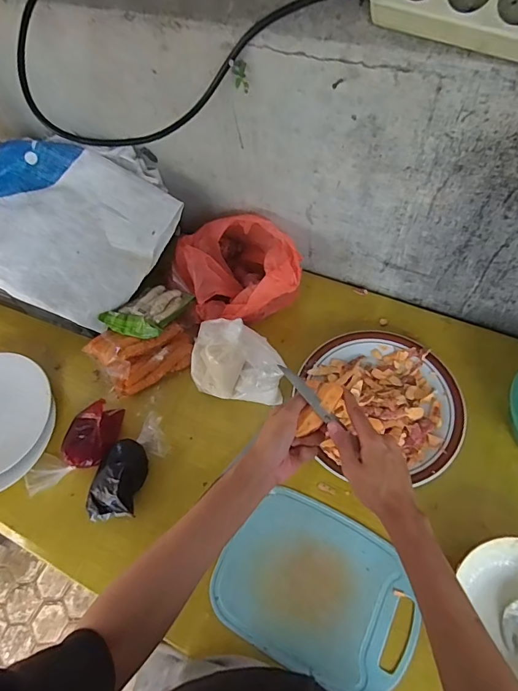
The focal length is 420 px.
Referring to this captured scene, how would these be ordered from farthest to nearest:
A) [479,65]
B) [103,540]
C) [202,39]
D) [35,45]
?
[35,45] → [103,540] → [202,39] → [479,65]

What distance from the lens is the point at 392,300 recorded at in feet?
2.458

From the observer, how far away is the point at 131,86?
0.612 meters

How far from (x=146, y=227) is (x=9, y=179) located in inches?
10.20

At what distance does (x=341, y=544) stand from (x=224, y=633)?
0.180 m

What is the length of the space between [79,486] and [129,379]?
172 millimetres

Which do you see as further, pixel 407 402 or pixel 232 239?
pixel 232 239

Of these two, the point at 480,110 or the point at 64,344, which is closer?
the point at 480,110

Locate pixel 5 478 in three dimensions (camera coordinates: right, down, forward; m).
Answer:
(-0.369, 0.194, 0.611)

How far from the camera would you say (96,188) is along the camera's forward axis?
0.703m

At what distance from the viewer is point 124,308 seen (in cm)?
68.2

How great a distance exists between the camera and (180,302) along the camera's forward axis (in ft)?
2.288

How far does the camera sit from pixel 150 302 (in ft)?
2.212

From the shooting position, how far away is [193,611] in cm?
52.9

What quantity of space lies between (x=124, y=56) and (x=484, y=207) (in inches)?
20.60

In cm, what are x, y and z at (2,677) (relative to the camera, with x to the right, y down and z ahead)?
(-15.8, 20.4, 25.8)

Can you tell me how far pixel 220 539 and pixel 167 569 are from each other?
5.5 centimetres

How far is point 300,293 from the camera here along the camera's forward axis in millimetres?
774

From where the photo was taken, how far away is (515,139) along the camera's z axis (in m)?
0.454

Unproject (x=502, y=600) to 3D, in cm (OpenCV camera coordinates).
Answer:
(29.4, 30.8, 50.6)

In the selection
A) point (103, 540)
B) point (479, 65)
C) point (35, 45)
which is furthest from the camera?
point (35, 45)

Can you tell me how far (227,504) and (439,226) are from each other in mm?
469

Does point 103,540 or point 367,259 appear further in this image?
point 367,259
